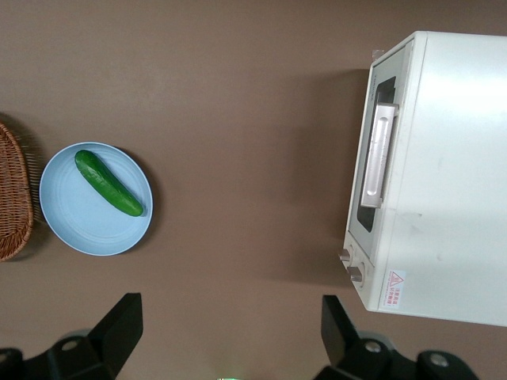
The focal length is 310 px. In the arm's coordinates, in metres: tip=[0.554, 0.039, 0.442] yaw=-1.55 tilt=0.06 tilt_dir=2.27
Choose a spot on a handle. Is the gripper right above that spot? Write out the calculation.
Handle: pixel (386, 111)
Where the gripper would land: (263, 179)
Gap right in the image ≈ 0.159 m
Gap up in the image ≈ 0.110 m
Image right, in the arm's axes = (cos(yaw), sin(yaw)) = (cos(-1.55), sin(-1.55)) = (0.021, -1.000)
Image up, in the arm's axes = (-sin(yaw), cos(yaw)) = (1.000, 0.021)
Move = gap right × image right + gap up × image up = 0.159 × (0.021, -1.000) + 0.110 × (1.000, 0.021) = (0.113, -0.157) m
New position = tip + move = (0.554, 0.039) + (0.113, -0.157) = (0.667, -0.118) m
Distance to move = √(0.113² + (-0.157)²) = 0.193 m
Lined up (within 0.02 m)? 0.193 ≥ 0.02, so no
